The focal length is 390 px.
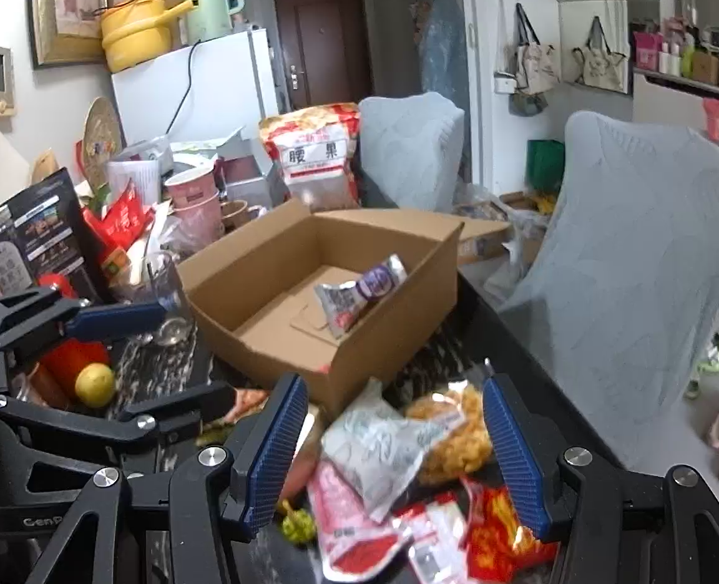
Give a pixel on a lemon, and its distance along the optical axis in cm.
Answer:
[95, 383], 38.2 cm

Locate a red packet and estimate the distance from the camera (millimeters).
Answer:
[497,533], 216 millimeters

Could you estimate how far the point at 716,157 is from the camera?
37.7 centimetres

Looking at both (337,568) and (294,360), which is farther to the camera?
(294,360)

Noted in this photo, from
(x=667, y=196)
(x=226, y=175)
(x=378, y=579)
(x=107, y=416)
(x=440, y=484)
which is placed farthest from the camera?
(x=226, y=175)

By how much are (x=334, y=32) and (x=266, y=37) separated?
2940mm

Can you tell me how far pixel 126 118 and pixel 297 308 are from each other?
939 millimetres

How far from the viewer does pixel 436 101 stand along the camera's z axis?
2.582 ft

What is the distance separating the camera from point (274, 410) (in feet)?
0.325

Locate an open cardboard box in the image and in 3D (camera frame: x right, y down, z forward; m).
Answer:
(404, 283), at (0.038, -0.007, 0.329)

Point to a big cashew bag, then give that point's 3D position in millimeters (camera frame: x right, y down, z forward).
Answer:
(316, 152), at (-72, -224, 591)

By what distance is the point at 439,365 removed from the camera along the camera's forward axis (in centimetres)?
39.9

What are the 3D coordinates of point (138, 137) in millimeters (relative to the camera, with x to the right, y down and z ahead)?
(-694, -463, 979)

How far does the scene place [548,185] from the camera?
2.000 metres

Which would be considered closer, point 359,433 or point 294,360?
point 359,433

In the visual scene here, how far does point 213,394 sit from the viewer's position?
0.483 feet

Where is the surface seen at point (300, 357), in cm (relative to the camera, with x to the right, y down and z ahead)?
(-6.9, 7.5, 43.7)

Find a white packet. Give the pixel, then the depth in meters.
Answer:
[379, 445], 0.270 meters

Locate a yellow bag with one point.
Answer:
[458, 437]

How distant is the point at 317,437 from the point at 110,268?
0.426 metres

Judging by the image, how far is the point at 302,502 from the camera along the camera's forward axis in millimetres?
289

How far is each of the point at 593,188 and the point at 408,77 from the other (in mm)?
2845

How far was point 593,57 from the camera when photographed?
5.584 ft
